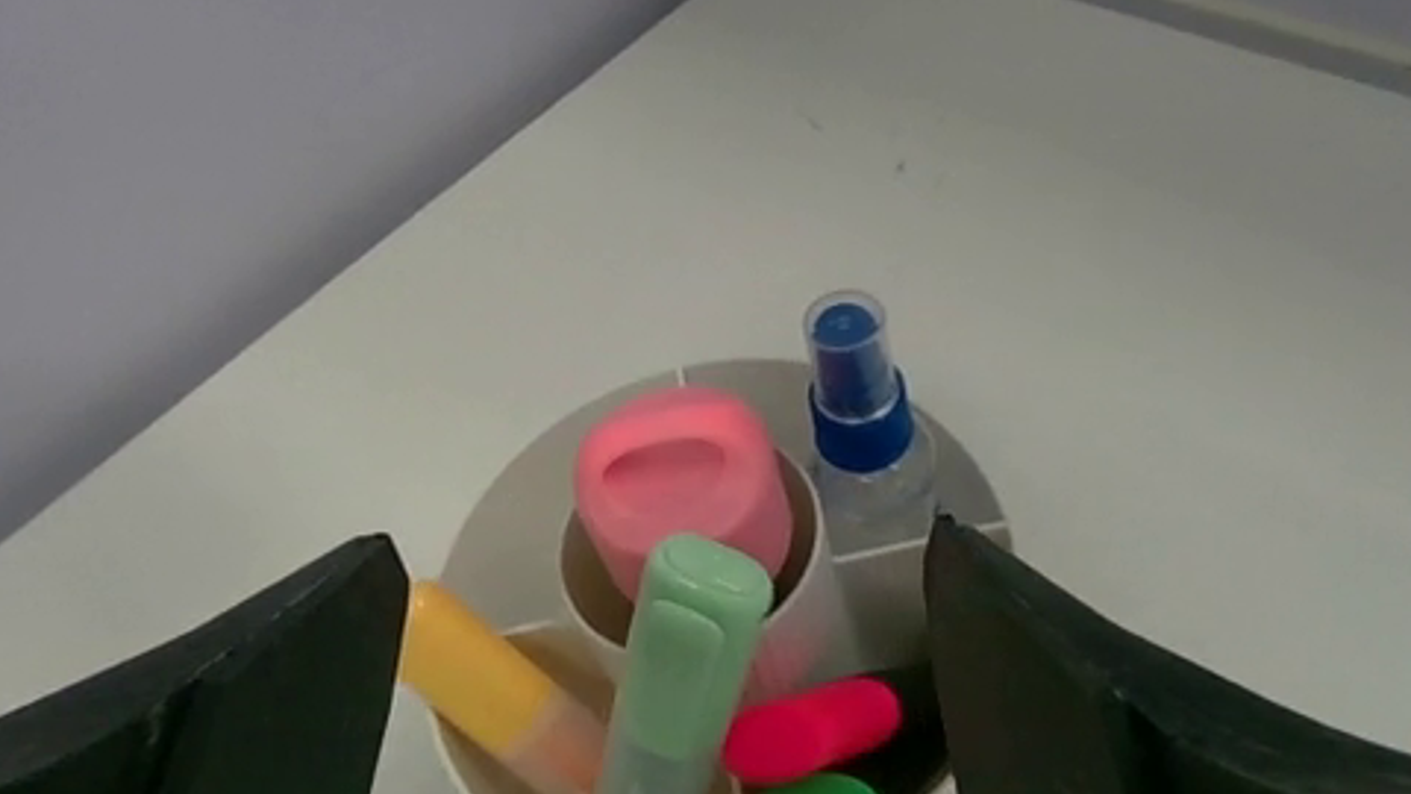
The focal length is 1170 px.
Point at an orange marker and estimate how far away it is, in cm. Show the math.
Position in the image: (477, 680)
Edges: (466, 737), (532, 662)
Apparent size = √((532 - 466)² + (737 - 662)²) = 100 px
Physical size ≈ 2.3 cm
Distance from the camera = focal length × physical size / apparent size = 1170 × 2.3 / 100 = 26.9 cm
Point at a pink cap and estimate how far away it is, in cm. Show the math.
Position in the image: (680, 460)
Edges: (576, 506), (776, 472)
Apparent size = √((776 - 576)² + (506 - 472)²) = 203 px
Physical size ≈ 4.0 cm
Distance from the camera = focal length × physical size / apparent size = 1170 × 4.0 / 203 = 23.1 cm
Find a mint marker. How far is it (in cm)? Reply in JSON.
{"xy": [706, 598], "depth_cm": 20.0}
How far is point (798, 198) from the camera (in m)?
0.494
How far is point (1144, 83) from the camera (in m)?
0.495
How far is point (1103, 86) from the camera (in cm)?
49.9
